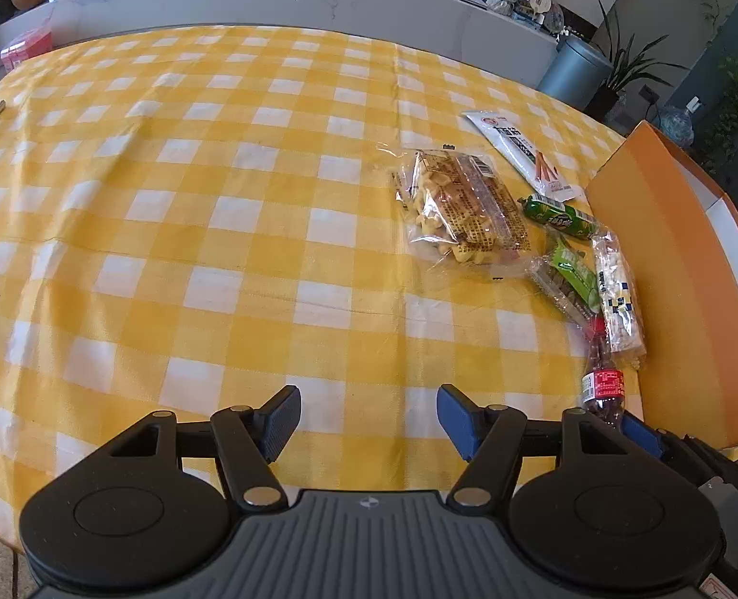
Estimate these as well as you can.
From the surface at [220, 350] to the surface at [398, 449] it is four inches.
From the surface at [378, 478] to the surface at [116, 95] it is sixteen inches.
From the surface at [443, 288] to the surface at [294, 215] it is four inches.
The image puts the surface at [220, 350] at a depth of seven inches.
Of the surface at [398, 449] and the surface at [294, 215], the more distant from the viewpoint is the surface at [294, 215].
The surface at [443, 288] appears at a camera distance of nine inches.
Of the surface at [378, 478] and the surface at [116, 95], the one sitting further away is the surface at [116, 95].
Relative to the camera, the surface at [272, 202] sits at a depth of nine inches.
